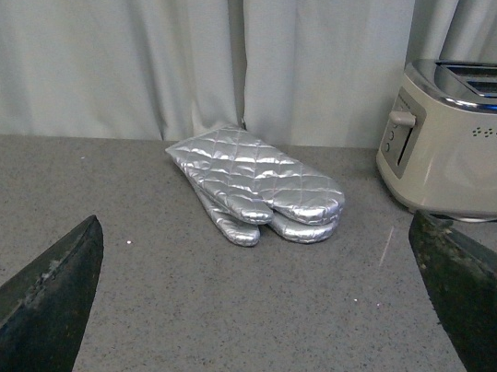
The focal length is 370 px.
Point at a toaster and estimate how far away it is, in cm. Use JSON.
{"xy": [443, 159], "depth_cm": 47.0}
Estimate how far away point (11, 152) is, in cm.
64.6
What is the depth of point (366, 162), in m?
0.651
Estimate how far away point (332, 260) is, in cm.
45.8
